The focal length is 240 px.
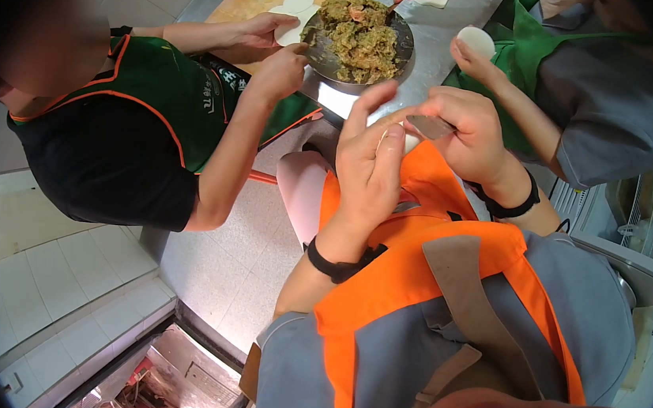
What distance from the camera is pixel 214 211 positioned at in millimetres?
381

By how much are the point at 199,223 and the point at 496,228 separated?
1.412 ft

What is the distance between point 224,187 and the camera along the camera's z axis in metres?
0.378

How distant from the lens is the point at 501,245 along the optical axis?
20.0cm

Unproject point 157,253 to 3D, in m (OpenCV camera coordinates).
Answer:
(-1.136, 0.303, 1.313)

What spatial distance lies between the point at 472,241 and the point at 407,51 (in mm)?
387

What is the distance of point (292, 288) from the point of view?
1.044 feet

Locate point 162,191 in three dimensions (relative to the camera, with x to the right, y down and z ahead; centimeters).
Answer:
(-24.3, -2.4, 30.0)

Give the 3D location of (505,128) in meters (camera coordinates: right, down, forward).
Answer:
(0.448, -0.201, 0.471)

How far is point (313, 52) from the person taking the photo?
17.12 inches

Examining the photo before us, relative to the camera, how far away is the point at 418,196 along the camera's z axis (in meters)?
0.490

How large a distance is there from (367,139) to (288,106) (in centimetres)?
37.8

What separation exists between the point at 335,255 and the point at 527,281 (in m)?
0.212

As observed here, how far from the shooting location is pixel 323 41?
43.3 centimetres

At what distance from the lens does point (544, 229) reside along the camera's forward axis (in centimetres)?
22.4

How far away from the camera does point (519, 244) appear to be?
18.2cm

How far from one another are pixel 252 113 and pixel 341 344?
35.4 centimetres
